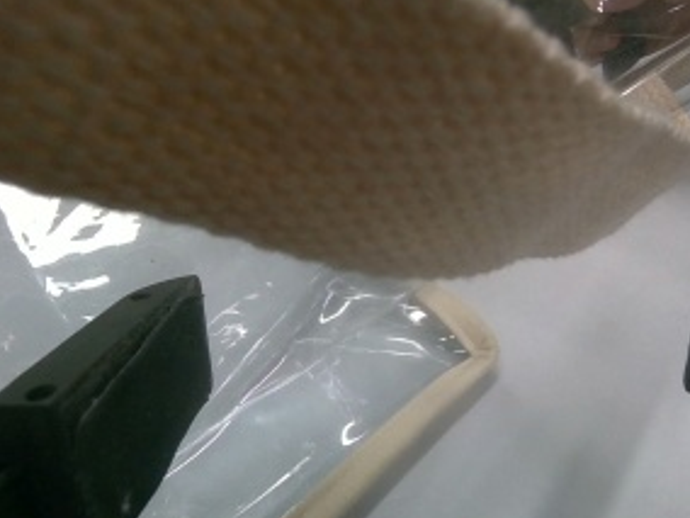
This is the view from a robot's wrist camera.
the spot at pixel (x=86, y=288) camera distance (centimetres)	19.1
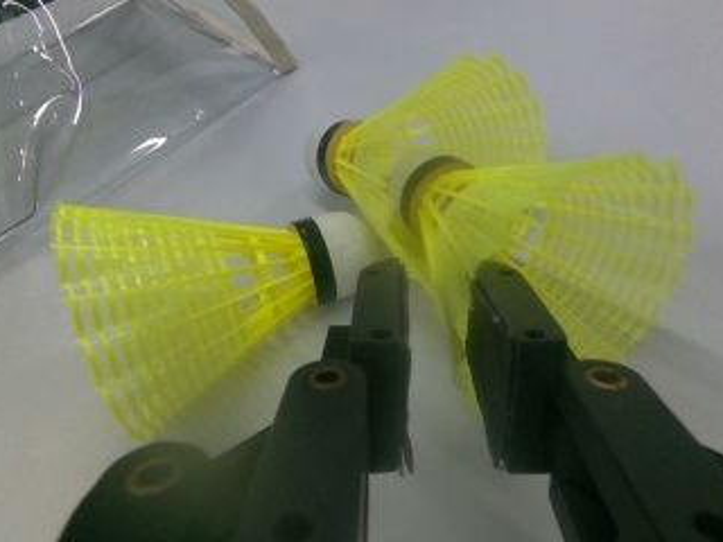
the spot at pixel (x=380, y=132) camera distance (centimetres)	14.1
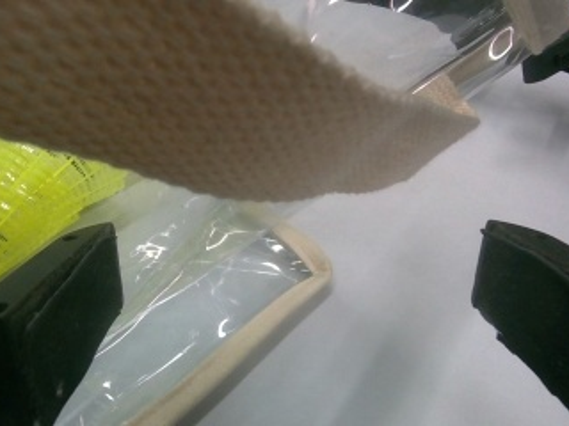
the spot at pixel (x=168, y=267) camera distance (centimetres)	17.6
